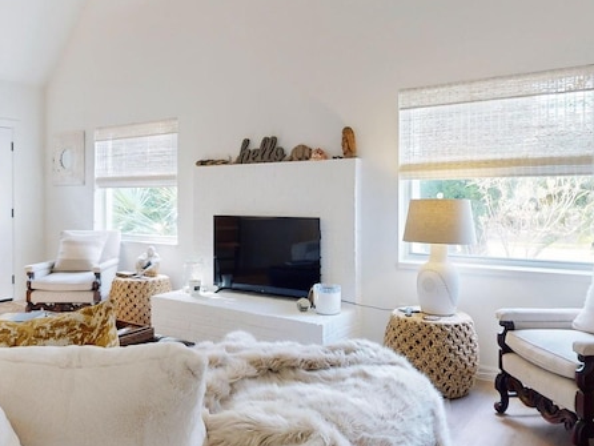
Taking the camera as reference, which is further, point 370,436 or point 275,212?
point 275,212

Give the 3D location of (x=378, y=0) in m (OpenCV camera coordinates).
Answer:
(0.60, -1.65, 3.55)

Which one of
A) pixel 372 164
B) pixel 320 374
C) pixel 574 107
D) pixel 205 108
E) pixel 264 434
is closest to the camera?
pixel 264 434

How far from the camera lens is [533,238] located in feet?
10.7

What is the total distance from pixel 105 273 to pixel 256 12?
285 cm

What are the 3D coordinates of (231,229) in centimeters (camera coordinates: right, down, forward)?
(-57, 5, 420)

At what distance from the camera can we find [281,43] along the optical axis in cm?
401

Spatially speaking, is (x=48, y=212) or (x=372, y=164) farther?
(x=48, y=212)

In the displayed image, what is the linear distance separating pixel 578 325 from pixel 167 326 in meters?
2.90

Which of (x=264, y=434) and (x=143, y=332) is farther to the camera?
(x=143, y=332)

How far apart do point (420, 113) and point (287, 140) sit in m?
1.11

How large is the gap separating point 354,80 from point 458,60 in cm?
76

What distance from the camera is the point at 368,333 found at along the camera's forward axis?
3723 millimetres

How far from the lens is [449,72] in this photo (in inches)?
131

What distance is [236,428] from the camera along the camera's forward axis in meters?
1.21

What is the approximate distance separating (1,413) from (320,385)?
0.96m

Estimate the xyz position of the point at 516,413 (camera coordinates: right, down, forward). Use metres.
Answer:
(1.22, 1.06, 2.83)

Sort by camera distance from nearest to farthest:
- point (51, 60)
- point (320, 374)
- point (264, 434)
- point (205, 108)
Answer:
point (264, 434), point (320, 374), point (205, 108), point (51, 60)

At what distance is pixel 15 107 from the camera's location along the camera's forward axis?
5.51 meters

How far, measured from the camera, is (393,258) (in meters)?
3.61

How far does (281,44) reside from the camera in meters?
4.01

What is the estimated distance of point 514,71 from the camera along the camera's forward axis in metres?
3.13

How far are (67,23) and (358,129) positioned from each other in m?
3.78
